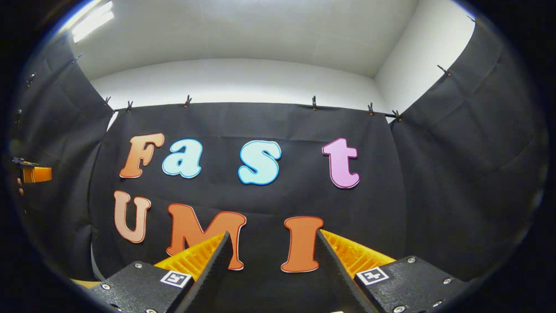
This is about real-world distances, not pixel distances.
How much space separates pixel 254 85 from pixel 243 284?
1.933 meters

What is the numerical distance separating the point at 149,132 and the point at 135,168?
0.227 metres

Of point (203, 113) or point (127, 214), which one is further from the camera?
point (203, 113)

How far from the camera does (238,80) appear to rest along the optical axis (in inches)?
69.49

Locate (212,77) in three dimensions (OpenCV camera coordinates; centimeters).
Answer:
(-73.4, -101.6, 171.5)

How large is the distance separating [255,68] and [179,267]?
2.206m

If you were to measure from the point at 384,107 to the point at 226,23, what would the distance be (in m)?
2.358

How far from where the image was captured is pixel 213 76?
5.652ft

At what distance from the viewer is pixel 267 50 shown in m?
1.883

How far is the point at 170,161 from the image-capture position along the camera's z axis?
664 millimetres

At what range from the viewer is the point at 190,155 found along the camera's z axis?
0.685m

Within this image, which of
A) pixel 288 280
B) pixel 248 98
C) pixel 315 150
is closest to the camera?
pixel 288 280

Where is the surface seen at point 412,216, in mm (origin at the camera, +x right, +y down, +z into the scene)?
(634, 320, 600)

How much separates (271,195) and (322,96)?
165.0 cm

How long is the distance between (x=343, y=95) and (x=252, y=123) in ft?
5.369

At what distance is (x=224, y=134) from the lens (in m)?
0.753

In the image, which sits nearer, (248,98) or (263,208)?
(263,208)

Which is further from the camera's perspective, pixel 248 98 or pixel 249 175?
pixel 248 98

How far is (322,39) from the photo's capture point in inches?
67.45

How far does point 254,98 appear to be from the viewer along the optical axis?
1.717 metres

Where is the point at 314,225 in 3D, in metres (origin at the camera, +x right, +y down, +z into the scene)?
(0.136, 0.286, 0.592)

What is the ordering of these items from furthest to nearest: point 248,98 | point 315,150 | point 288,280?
point 248,98 > point 315,150 > point 288,280

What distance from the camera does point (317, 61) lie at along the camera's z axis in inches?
81.20
